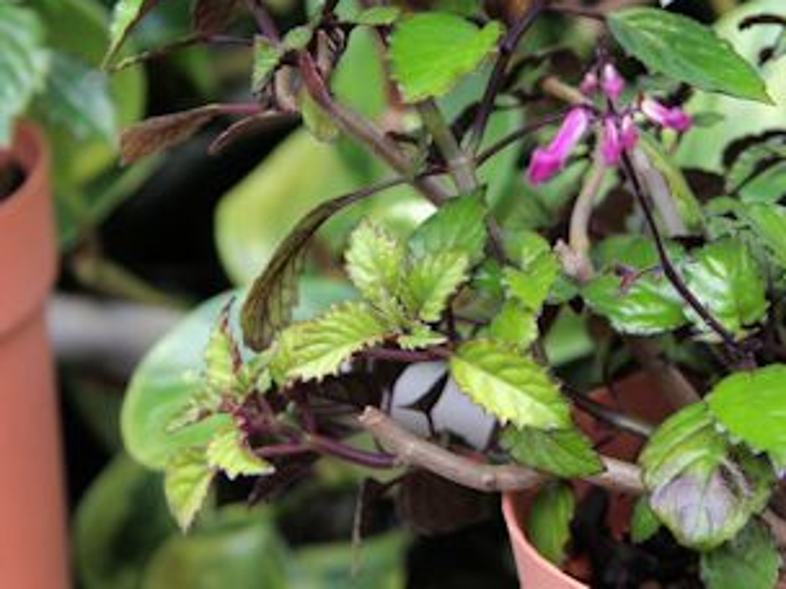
The depth of the pink flower near (x=559, y=148) is 50 cm.
The estimated depth of the serrated leaf near (x=686, y=52) from the camera is 49 cm.
The z-distance from the camera to the spot at (x=107, y=344) is 80 cm.
Comparing how far the spot at (x=177, y=179) and the spot at (x=663, y=182) are from the camera, the farther is the spot at (x=177, y=179).
